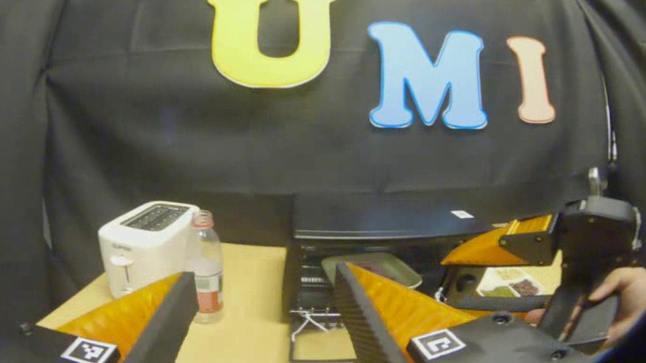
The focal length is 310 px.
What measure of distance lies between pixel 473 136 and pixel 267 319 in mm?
735

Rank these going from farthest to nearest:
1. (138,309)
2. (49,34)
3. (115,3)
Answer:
(115,3)
(49,34)
(138,309)

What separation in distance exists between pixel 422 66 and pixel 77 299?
1.007 meters

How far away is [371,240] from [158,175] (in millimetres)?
579

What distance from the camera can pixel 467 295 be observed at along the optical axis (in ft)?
1.632

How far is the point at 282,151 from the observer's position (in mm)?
749

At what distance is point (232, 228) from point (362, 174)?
1.239ft

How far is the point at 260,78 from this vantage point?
0.697m

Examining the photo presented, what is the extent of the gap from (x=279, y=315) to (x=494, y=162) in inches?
29.10

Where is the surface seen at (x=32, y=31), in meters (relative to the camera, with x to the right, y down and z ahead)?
(-0.755, -0.430, 0.425)

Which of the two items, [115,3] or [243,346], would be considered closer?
[243,346]

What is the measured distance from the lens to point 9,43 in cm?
35.8

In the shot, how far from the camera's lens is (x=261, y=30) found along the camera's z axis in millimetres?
689

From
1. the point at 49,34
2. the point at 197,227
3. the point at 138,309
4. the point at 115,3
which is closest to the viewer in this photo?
the point at 138,309

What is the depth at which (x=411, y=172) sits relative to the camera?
0.794 metres

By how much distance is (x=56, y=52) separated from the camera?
552 millimetres

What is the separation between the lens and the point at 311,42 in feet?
2.293

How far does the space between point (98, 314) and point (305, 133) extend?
0.694 metres

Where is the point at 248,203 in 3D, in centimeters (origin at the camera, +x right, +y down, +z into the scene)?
(-19.1, 6.7, 76.8)

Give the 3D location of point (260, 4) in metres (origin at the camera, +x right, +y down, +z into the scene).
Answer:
(-0.147, -0.539, 0.674)

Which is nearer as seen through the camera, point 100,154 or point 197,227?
point 197,227

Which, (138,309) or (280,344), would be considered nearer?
(138,309)

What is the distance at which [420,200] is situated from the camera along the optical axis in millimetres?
625
